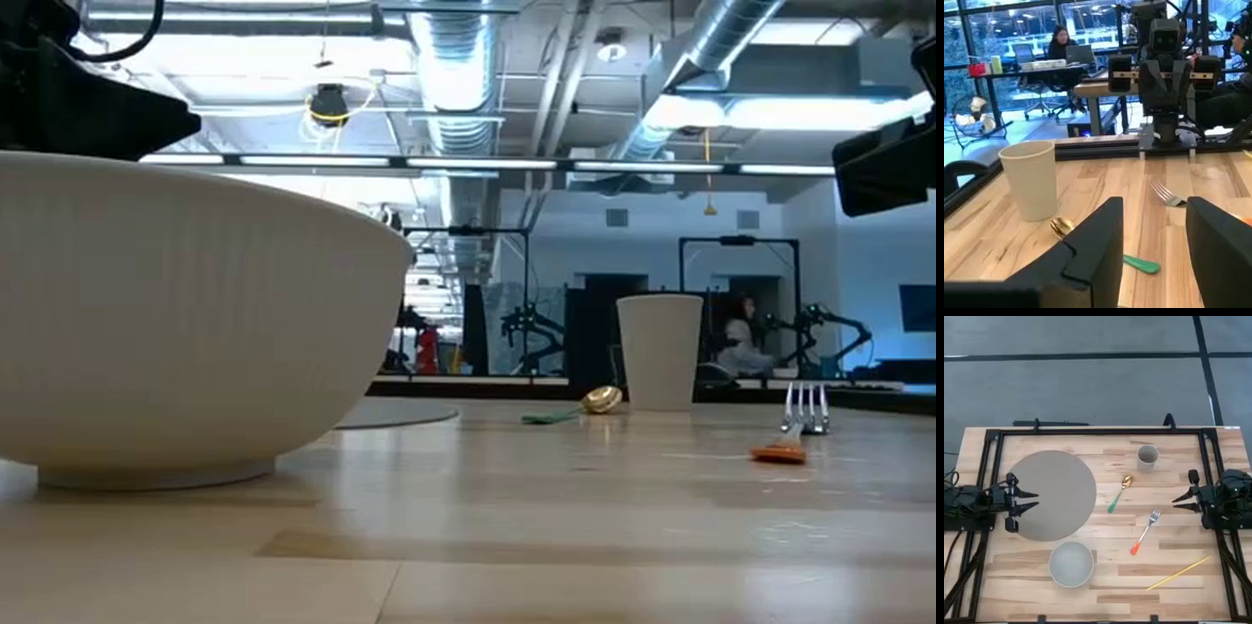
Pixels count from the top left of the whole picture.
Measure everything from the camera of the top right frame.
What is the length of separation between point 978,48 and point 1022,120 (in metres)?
1.213

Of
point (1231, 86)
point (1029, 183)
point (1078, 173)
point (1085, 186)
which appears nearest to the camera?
point (1029, 183)

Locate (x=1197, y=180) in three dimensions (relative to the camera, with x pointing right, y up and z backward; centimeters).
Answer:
(18.0, -4.8, -60.9)

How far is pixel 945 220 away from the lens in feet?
1.903

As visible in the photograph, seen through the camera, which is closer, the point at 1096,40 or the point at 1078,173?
the point at 1078,173

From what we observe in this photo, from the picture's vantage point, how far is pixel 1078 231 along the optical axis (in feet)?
0.261

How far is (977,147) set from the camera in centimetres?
377.7

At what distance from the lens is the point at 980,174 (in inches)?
28.66

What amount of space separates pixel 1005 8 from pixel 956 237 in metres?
4.534

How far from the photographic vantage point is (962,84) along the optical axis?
15.656 feet

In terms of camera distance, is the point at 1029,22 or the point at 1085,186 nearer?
the point at 1085,186

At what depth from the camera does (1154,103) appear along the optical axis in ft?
2.301

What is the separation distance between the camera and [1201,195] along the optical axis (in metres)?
0.552

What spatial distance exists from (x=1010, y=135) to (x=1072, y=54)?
1.085 metres

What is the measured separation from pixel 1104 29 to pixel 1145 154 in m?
3.924

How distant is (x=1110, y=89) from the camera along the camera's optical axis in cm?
60.5

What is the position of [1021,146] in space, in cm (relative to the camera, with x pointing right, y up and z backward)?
(-12.1, 1.2, -56.4)

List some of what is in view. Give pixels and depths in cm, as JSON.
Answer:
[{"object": "spoon", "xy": [1145, 265], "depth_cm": 39.8}]
